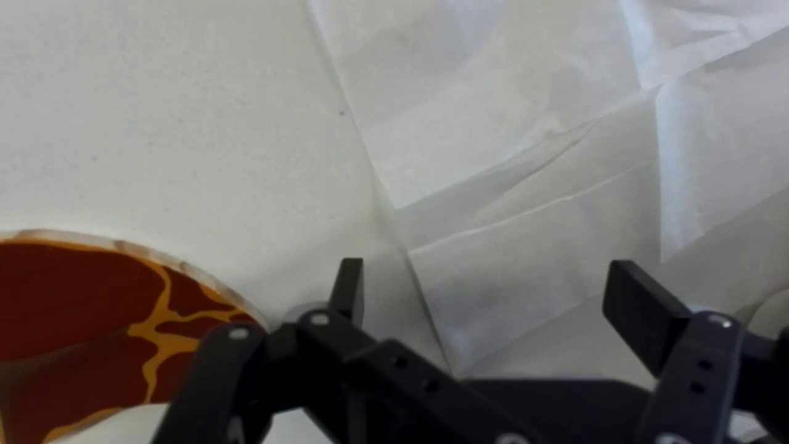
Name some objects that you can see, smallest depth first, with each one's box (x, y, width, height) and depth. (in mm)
1. brown patterned plate: [0, 230, 267, 214], 137 mm
2. white paper napkin: [310, 0, 479, 370], 180 mm

